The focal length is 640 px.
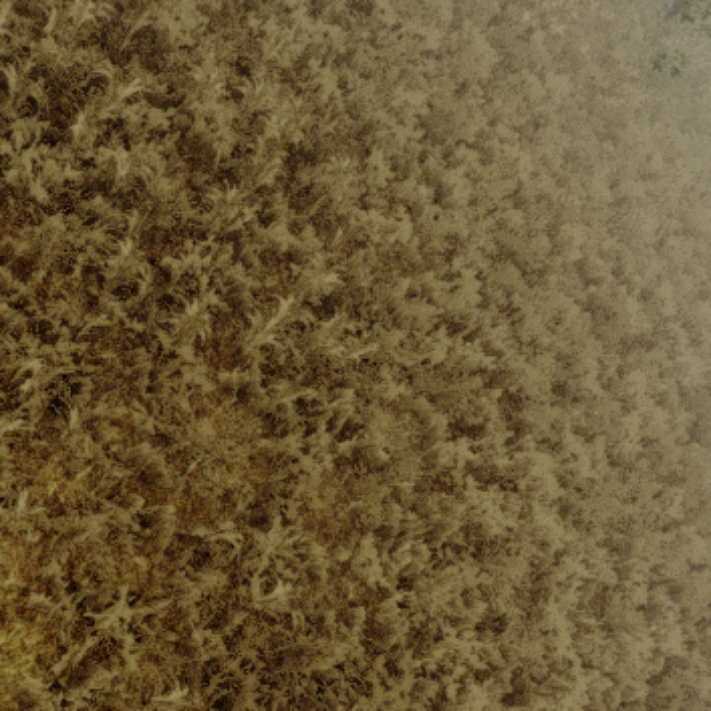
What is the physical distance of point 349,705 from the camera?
5.40m

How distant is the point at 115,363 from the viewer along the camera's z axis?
5.32 metres

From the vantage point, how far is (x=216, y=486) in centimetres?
563

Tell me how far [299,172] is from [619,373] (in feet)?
18.5

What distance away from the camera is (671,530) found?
27.5 ft

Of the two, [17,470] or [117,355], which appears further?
[117,355]

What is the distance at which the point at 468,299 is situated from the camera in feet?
23.4

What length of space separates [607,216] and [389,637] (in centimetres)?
711

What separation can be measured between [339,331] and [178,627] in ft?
8.34

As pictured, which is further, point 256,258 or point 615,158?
point 615,158

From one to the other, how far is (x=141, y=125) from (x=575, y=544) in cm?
618

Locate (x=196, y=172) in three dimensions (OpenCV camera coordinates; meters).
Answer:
(-1.50, -1.79, 6.25)

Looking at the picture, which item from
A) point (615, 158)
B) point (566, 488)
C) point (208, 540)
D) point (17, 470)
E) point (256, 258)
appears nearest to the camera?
point (17, 470)

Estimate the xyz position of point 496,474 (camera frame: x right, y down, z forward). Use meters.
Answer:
(1.59, 1.27, 7.22)

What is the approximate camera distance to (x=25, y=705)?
4.66 meters

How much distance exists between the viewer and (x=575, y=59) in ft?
36.7

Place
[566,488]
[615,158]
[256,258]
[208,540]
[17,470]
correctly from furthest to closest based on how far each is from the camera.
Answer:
[615,158]
[566,488]
[256,258]
[208,540]
[17,470]

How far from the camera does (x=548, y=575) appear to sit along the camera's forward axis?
7.05 meters

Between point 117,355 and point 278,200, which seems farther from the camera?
point 278,200

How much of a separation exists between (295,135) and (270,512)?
3.54 meters

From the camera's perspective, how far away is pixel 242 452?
584cm

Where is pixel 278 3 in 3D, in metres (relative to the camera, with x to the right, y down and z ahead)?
(-0.92, -4.25, 7.39)

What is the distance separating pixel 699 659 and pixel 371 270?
20.5 feet
